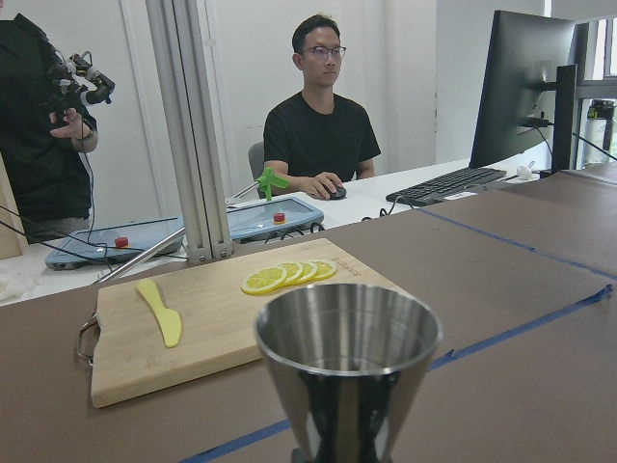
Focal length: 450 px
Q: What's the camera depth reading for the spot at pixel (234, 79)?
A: about 8.3 ft
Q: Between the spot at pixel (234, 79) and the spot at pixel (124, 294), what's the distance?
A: about 7.2 ft
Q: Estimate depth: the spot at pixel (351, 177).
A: about 6.2 ft
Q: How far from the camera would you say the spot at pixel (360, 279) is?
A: about 1.8 ft
